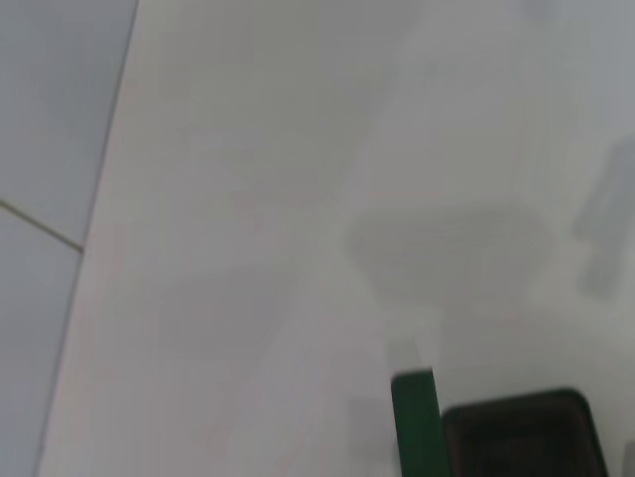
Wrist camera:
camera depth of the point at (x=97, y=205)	47.5 centimeters
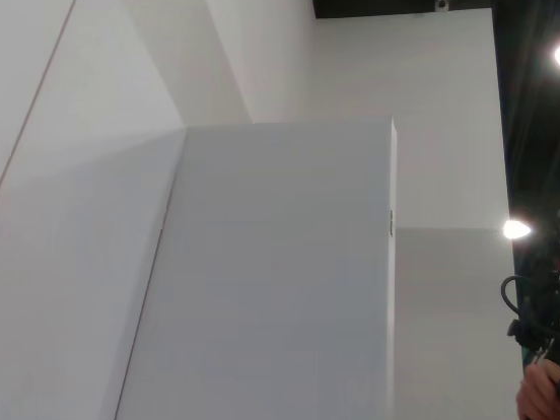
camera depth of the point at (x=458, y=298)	185.3 centimeters
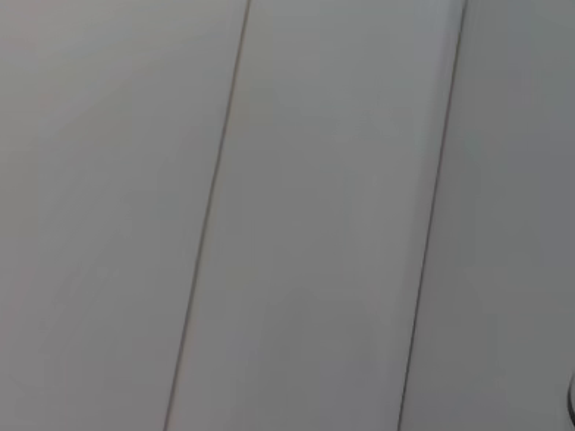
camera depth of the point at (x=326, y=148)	80.0 centimeters
